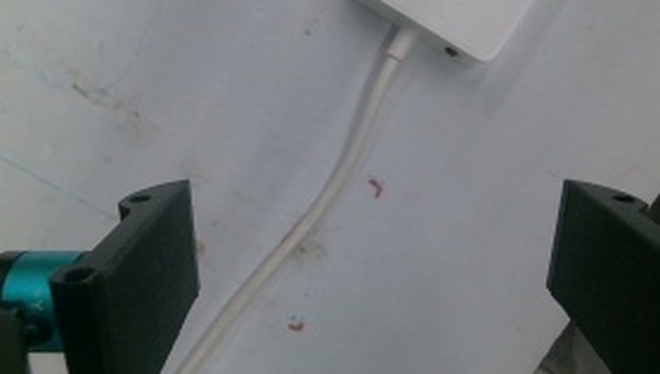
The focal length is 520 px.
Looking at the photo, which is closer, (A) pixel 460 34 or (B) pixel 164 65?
(A) pixel 460 34

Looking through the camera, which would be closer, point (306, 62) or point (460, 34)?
point (460, 34)

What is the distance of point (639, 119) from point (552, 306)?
118 mm

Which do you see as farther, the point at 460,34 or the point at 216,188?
the point at 216,188

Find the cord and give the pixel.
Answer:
(313, 216)

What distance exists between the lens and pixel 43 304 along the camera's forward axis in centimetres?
7.7

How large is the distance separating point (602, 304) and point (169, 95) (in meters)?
0.247

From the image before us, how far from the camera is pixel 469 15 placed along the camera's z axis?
252mm

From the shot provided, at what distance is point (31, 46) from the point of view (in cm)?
28.1

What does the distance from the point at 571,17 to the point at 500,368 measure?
206 millimetres

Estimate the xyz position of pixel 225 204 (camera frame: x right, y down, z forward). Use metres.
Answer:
(-0.060, 0.010, 0.294)

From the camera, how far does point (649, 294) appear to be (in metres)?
0.080

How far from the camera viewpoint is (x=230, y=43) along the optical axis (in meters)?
0.281

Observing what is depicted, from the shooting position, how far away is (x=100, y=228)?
295mm

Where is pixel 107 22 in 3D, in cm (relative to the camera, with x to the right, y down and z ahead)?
(-12.0, -8.8, 27.9)

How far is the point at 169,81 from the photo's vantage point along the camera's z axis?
0.284 m

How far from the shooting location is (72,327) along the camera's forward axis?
0.232 feet

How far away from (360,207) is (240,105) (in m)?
0.088
